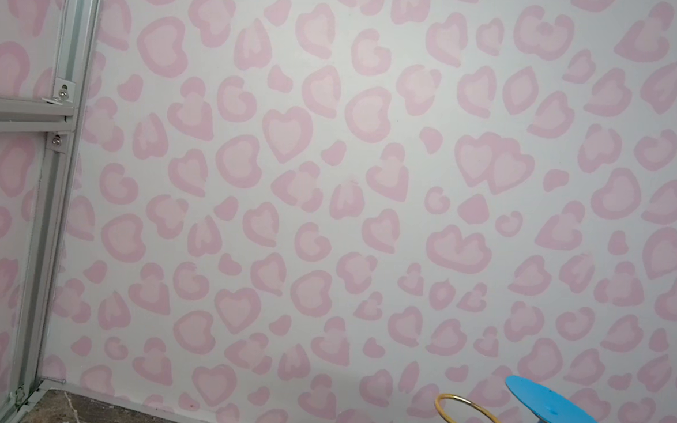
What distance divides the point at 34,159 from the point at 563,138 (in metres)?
0.74

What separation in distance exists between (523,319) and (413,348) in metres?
0.18

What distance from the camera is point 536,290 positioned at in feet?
2.23

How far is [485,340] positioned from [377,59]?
0.45 metres

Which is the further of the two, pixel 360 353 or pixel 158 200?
pixel 360 353

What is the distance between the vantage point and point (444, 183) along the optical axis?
2.040ft

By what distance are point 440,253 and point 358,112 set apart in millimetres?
240

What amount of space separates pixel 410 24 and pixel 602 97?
0.30 m

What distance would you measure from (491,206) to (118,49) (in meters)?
0.58

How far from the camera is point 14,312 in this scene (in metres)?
0.48

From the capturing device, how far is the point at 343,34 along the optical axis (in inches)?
21.87

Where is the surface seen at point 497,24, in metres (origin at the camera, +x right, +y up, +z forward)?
(0.208, 0.239, 0.598)

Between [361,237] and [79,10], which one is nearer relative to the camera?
[79,10]

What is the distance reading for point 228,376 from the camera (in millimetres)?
604

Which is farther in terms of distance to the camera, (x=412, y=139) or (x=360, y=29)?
(x=412, y=139)

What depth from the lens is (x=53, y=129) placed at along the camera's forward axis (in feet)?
1.38

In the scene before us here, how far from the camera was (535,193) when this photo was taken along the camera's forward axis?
0.65 metres

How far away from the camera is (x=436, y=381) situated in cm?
67.6

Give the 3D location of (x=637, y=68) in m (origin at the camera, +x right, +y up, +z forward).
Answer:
(0.404, 0.185, 0.647)

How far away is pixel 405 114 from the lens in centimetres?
59.3

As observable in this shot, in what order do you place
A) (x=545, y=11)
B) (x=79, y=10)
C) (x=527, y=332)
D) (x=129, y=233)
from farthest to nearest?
(x=527, y=332)
(x=545, y=11)
(x=129, y=233)
(x=79, y=10)

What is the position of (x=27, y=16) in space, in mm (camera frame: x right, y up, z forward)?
(-344, 204, 377)

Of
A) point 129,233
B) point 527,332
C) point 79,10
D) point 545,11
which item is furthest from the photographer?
point 527,332
